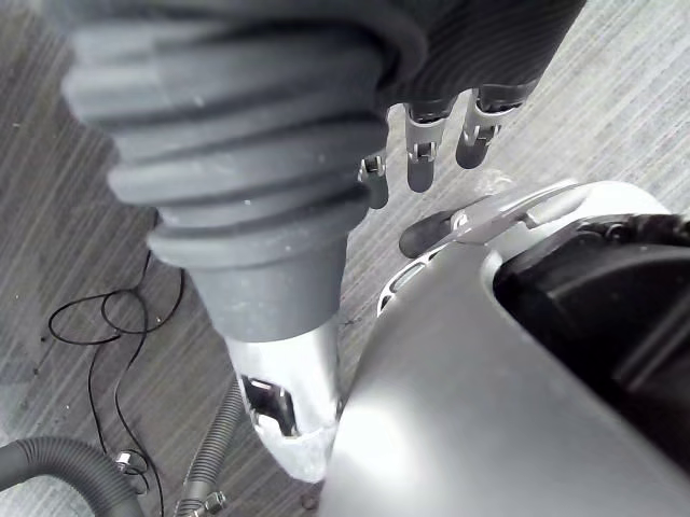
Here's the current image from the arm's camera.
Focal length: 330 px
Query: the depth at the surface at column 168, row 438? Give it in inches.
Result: 30.7 inches
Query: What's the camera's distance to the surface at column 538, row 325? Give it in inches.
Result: 3.9 inches
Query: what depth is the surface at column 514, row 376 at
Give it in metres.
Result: 0.065 metres
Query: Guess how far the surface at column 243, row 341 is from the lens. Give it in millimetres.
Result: 65 millimetres
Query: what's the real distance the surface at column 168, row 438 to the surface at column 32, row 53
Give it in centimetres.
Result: 96.7 centimetres
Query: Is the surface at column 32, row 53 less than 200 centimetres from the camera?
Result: yes
